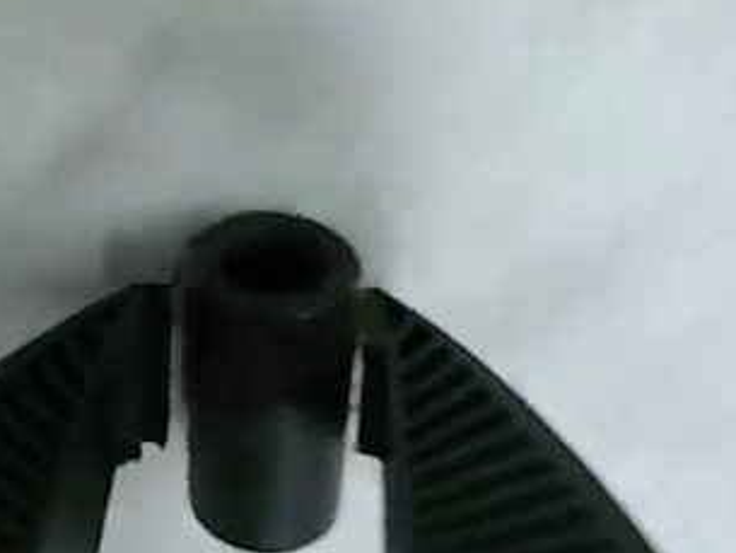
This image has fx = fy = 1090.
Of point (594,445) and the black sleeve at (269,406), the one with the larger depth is point (594,445).
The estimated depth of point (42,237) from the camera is 0.12 meters.
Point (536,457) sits 0.10 meters from the camera.
